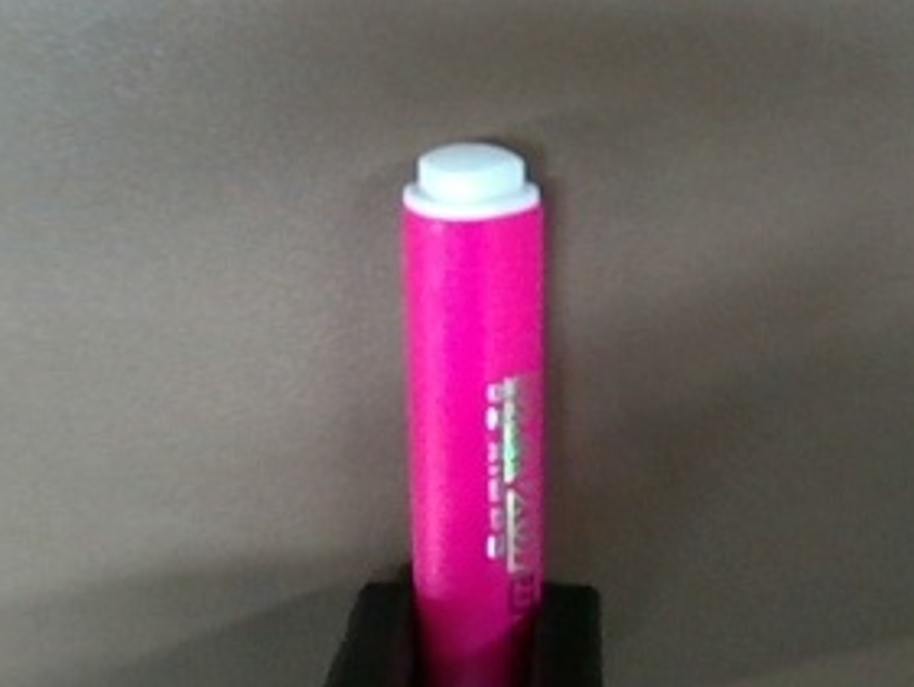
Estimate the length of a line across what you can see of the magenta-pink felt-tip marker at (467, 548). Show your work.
Physical size ≈ 1.5 cm
Opposite edges: (411, 548), (544, 548)
Size in the image = 544 - 411 = 133 px
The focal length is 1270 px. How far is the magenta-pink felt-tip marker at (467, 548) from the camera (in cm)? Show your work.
Depth = focal length · physical size / size in the image = 1270 · 1.5 / 133 = 14.3 cm
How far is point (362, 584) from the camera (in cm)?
15.8
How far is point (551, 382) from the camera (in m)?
0.152
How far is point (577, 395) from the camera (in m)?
0.152
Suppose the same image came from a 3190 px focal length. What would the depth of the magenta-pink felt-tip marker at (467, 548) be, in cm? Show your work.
Depth = focal length · physical size / size in the image = 3190 · 1.5 / 133 = 36.0 cm
